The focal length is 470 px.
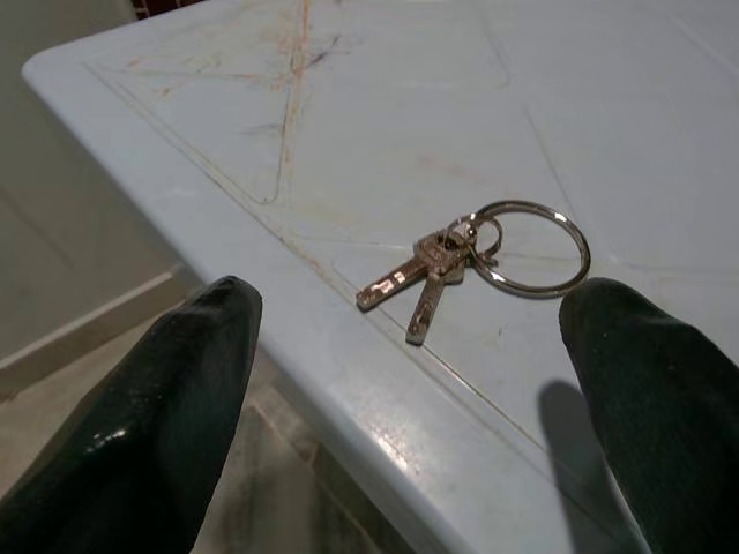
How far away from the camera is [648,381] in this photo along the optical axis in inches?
2.78

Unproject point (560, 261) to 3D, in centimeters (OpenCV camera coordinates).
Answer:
(6.3, -0.3, 15.1)

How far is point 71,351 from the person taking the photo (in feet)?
2.968

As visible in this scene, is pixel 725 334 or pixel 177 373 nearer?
pixel 177 373

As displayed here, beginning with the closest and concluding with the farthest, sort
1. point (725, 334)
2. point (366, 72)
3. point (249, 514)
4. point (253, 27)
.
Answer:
1. point (725, 334)
2. point (366, 72)
3. point (253, 27)
4. point (249, 514)

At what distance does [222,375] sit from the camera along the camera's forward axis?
7.8 cm

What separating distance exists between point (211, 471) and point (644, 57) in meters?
0.286

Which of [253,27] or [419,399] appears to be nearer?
[419,399]

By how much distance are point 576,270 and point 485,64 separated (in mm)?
143

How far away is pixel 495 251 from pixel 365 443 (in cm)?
7.6

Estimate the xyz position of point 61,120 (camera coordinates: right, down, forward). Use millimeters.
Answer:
(-141, -68, 211)

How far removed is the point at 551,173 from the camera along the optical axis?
18.2cm

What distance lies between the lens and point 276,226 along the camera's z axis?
0.536 feet

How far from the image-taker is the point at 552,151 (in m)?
0.191

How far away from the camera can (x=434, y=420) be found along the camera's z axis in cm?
11.7

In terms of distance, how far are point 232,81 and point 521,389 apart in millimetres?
198

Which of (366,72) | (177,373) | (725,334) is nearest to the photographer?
(177,373)

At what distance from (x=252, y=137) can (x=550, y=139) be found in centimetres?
12.7

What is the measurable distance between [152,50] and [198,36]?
0.027 m

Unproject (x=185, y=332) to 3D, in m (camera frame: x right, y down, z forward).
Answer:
(-0.029, 0.010, 0.072)

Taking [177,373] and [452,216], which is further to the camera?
[452,216]

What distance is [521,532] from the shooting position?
100mm

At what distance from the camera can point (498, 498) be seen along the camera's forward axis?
0.343 ft
